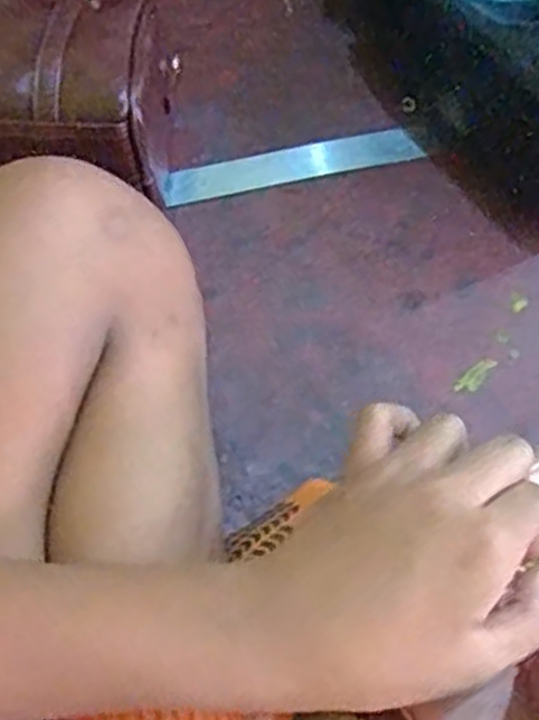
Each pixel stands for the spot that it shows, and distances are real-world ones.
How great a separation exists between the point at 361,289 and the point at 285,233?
71 millimetres

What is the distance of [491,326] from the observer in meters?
0.566

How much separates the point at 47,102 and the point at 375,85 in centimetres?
29.5

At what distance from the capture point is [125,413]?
0.373 meters

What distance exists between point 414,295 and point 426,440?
0.245 m

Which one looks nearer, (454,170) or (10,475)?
(10,475)

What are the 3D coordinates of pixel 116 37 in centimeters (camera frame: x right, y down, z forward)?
(-9.4, -19.8, 50.8)

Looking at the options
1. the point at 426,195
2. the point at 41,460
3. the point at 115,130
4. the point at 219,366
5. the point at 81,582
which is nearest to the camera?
the point at 81,582

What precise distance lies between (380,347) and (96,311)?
0.241m

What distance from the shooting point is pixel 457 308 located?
22.45 inches

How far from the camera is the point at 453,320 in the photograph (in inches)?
22.28

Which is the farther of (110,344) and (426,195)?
(426,195)

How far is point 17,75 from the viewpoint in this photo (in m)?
0.505

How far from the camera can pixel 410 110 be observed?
639 millimetres

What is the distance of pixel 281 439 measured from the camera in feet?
1.747

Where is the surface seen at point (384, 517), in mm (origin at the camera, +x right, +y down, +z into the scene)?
(42, 58, 308)

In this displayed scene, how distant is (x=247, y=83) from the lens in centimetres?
67.8

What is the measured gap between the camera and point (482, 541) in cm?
30.0

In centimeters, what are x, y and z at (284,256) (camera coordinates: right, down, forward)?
(1.1, -7.3, 59.1)

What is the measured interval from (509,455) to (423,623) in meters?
0.081

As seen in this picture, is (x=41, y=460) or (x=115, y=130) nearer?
(x=41, y=460)

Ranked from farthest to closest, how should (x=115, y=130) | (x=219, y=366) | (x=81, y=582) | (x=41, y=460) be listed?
(x=219, y=366)
(x=115, y=130)
(x=41, y=460)
(x=81, y=582)

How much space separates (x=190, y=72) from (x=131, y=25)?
15.6 centimetres
